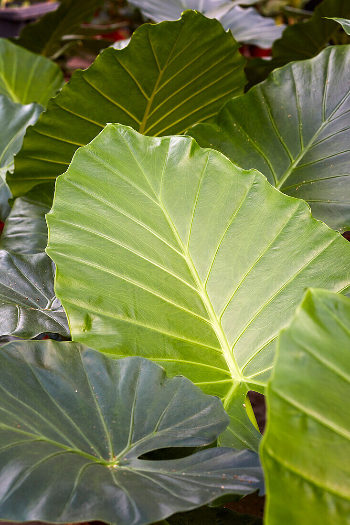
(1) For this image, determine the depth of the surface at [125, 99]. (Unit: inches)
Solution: 41.4 inches.
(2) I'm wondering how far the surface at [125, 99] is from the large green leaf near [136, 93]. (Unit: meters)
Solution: 0.022 meters.
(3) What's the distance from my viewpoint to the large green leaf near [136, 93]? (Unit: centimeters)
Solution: 104.5 centimeters.
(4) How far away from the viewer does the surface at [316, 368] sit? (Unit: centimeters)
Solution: 72.5 centimeters.
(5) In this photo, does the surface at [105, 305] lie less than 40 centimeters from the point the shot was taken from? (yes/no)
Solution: No.
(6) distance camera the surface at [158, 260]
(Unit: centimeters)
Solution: 89.9 centimeters.
